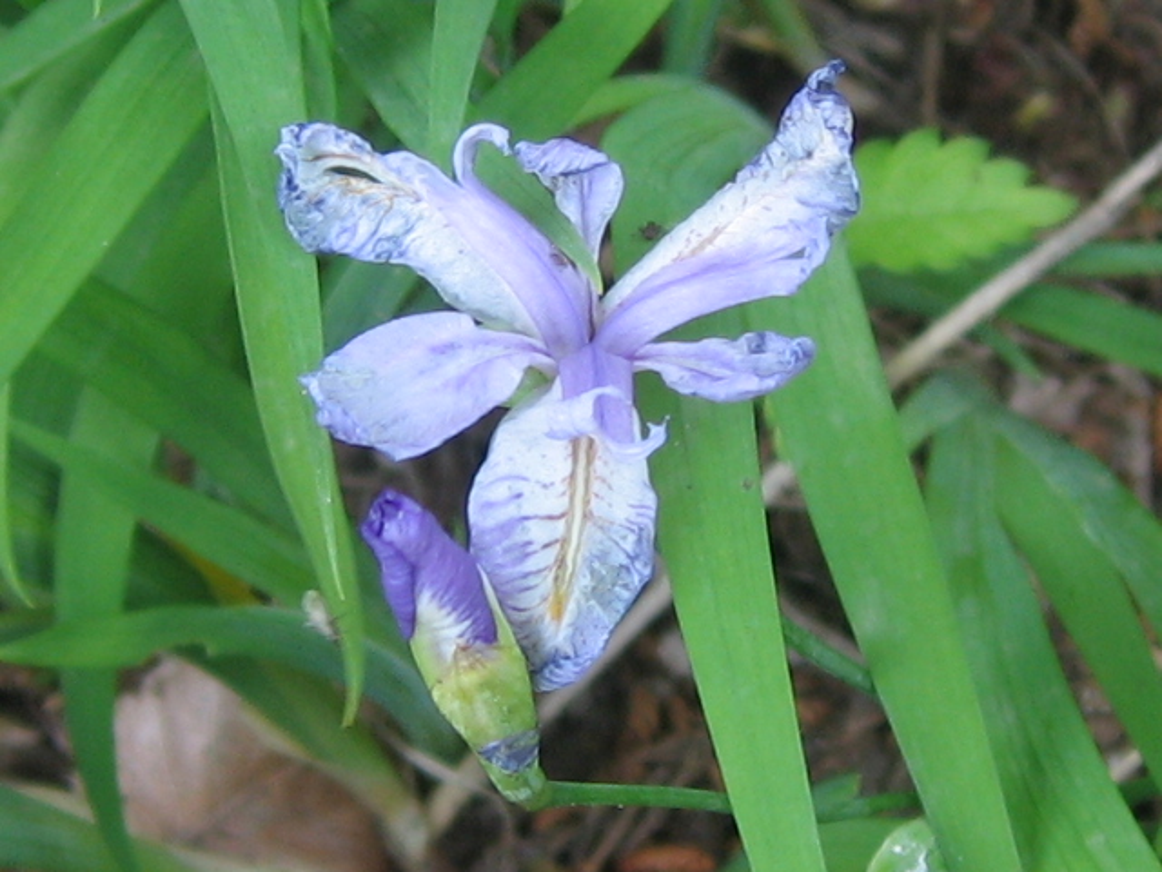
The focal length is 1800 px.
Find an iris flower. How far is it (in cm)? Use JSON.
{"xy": [561, 335], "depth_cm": 18.3}
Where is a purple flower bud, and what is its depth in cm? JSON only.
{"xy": [427, 574], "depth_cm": 16.9}
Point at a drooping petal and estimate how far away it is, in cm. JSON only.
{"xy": [429, 229], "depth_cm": 17.8}
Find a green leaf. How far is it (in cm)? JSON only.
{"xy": [736, 622], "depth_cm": 18.0}
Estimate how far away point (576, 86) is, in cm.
20.0
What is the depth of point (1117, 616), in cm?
22.0
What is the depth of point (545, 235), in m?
0.187
